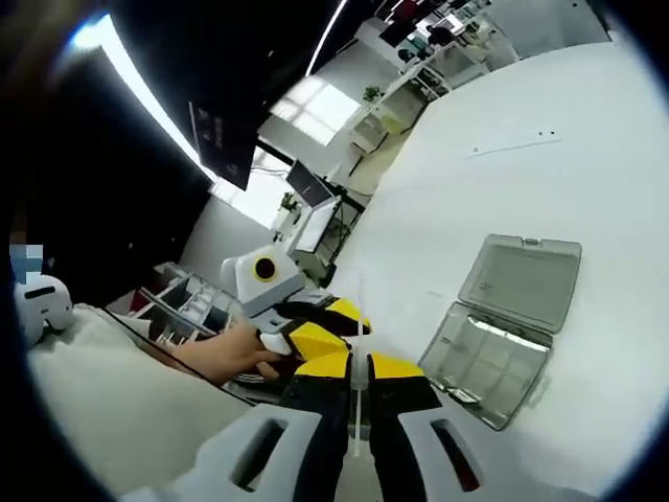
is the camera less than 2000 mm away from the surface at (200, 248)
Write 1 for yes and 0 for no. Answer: 0
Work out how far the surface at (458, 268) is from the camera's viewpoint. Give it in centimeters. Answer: It's roughly 36.7 cm from the lens.
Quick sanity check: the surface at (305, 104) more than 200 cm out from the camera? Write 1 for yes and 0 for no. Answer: 1
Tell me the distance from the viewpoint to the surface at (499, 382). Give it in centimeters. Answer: I'd estimate 20.0 cm.
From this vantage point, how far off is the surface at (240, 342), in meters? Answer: About 0.279 m.
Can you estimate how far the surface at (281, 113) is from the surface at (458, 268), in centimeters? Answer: Around 502.4 cm, point to point.
